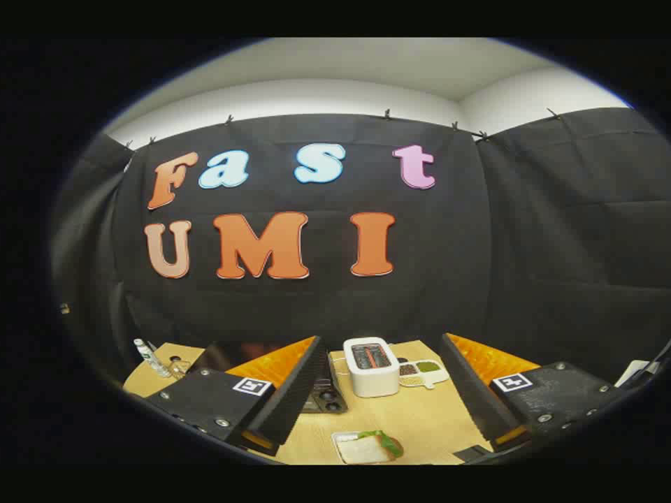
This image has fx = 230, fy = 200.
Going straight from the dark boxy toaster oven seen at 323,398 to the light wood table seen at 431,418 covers 31 cm.
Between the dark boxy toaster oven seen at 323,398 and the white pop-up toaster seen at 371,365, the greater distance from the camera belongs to the white pop-up toaster.
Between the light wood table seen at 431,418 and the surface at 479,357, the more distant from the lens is the light wood table seen at 431,418.
